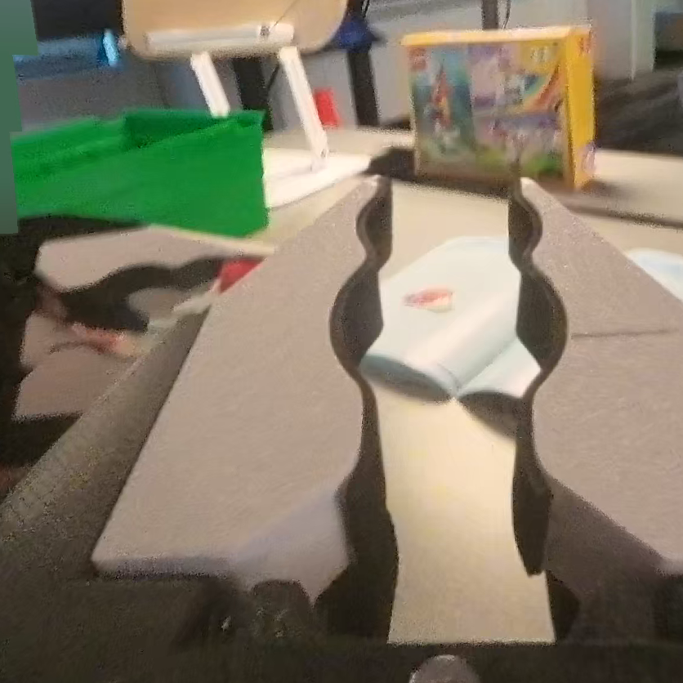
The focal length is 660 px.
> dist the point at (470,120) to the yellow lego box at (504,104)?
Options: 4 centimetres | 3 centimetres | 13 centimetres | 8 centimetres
4 centimetres
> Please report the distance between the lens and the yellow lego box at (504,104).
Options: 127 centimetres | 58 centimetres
58 centimetres
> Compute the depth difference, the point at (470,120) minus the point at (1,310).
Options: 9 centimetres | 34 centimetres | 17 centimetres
34 centimetres
